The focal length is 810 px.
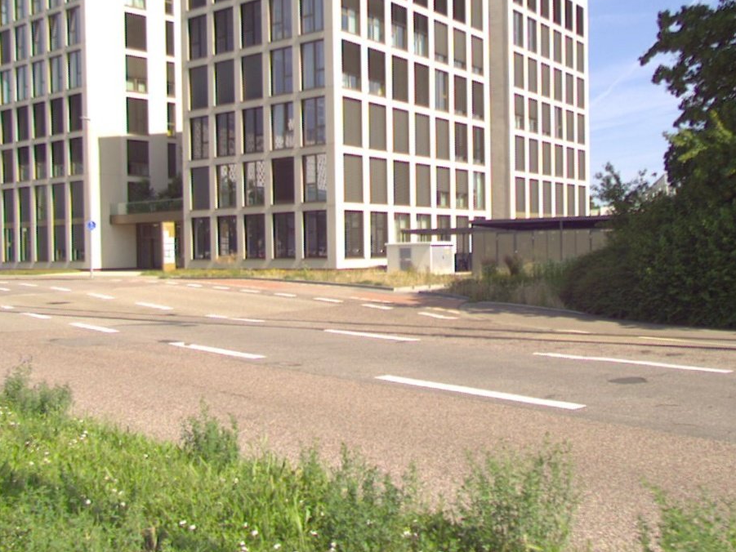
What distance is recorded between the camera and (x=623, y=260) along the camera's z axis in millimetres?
20579

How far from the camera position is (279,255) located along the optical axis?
5398 centimetres

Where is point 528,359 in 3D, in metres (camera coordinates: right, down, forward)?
(2.32, 1.17, 11.76)

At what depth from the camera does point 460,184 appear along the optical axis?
62902mm

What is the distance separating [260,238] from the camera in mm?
54997

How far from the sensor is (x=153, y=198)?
7053cm

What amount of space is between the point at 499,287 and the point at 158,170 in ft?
169

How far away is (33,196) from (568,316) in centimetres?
6209

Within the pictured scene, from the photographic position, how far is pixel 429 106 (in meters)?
59.2

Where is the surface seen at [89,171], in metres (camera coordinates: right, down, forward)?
(-22.78, -8.35, 66.32)

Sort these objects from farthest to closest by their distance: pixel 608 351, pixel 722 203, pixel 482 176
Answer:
1. pixel 482 176
2. pixel 722 203
3. pixel 608 351

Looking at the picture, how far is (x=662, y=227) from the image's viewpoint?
62.6 ft

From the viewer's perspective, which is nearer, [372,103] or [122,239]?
[372,103]

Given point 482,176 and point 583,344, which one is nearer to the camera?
point 583,344

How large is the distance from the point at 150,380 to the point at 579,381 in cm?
514

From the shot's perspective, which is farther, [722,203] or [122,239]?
[122,239]

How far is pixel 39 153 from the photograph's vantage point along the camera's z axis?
232 ft

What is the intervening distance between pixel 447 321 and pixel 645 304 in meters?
4.64

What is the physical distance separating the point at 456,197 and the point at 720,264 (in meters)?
46.0

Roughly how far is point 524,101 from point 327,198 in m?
28.0

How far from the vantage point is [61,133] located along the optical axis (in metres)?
68.5

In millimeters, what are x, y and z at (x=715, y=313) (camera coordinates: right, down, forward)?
(7519, 784, 17653)

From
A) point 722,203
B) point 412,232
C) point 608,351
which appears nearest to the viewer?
point 608,351
